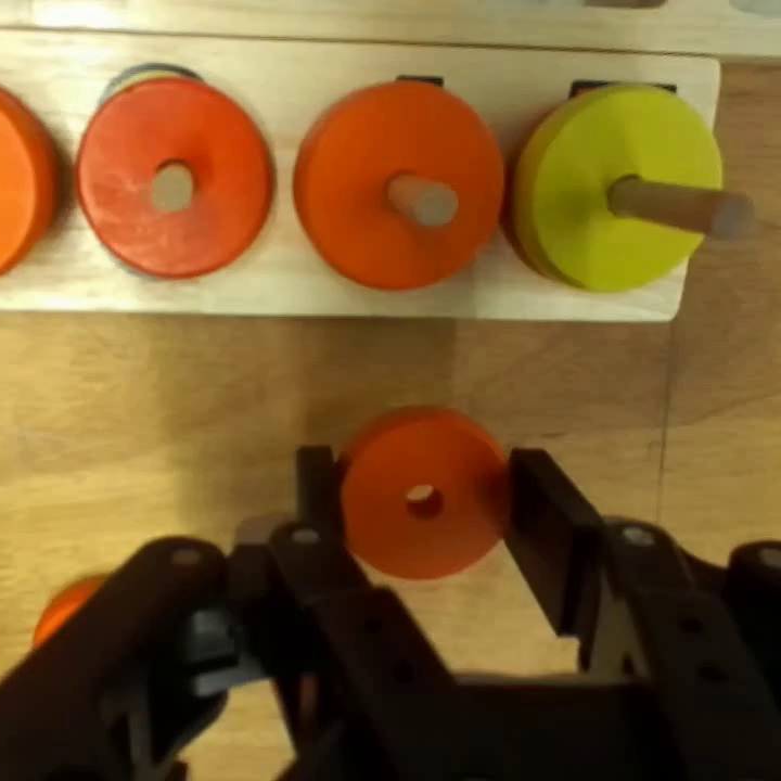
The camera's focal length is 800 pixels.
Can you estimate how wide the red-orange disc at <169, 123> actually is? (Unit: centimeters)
about 3.6 cm
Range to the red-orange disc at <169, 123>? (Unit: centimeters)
about 14.4 cm
